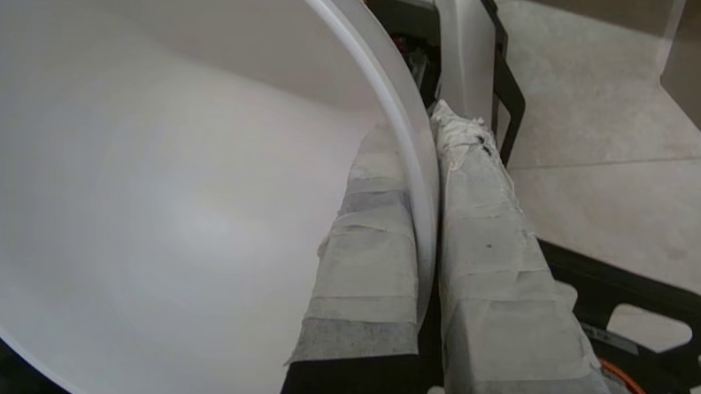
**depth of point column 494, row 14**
I'd say 0.875 m.

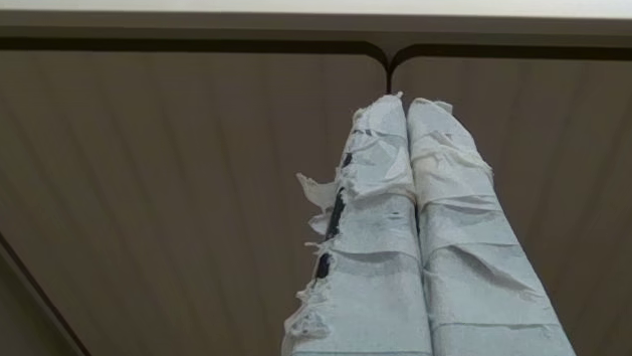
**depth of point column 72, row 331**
I'd say 0.913 m.

